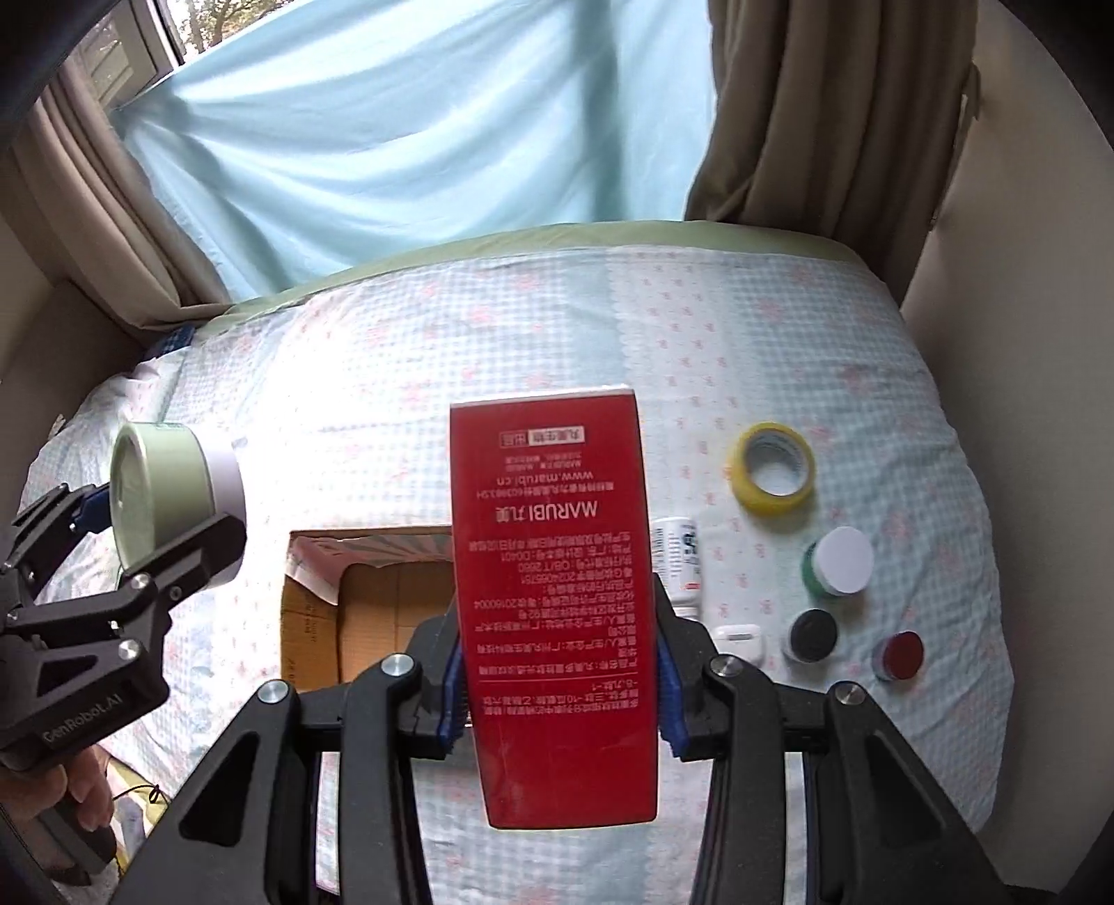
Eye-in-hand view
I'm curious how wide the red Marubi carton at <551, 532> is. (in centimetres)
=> around 3.9 centimetres
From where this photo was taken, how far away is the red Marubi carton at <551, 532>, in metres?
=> around 0.084 metres
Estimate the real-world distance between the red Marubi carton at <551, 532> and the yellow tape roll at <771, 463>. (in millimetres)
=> around 451 millimetres
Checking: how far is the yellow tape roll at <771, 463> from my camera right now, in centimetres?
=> around 45.7 centimetres
